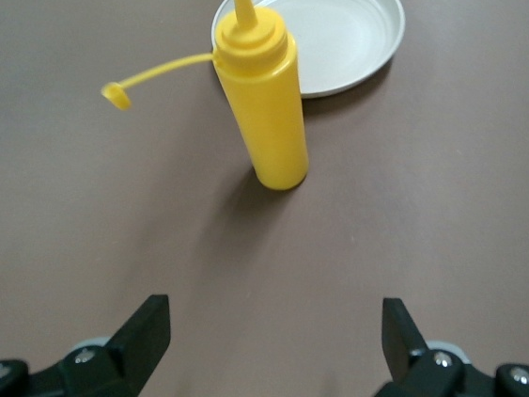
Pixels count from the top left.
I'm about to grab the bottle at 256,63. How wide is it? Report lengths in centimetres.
4 centimetres
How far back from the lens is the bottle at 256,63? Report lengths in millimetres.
186 millimetres
